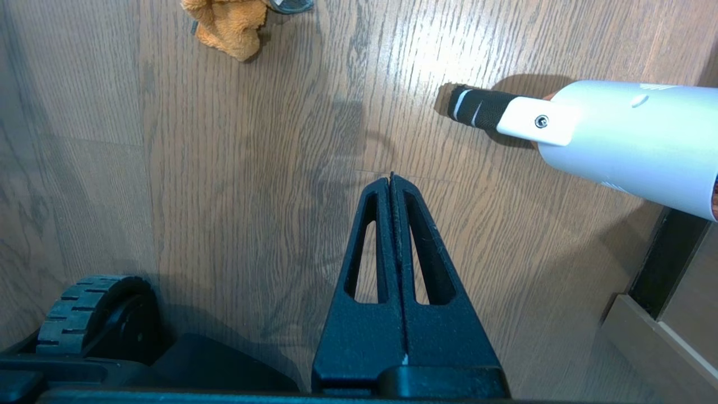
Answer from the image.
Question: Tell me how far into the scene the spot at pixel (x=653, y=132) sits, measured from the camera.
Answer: Close to 0.218 m.

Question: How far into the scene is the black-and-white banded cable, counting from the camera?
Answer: This photo doesn't show any black-and-white banded cable.

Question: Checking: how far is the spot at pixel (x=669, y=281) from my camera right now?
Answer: Roughly 0.402 m from the viewpoint.

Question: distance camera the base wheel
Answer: I'd estimate 0.390 m.

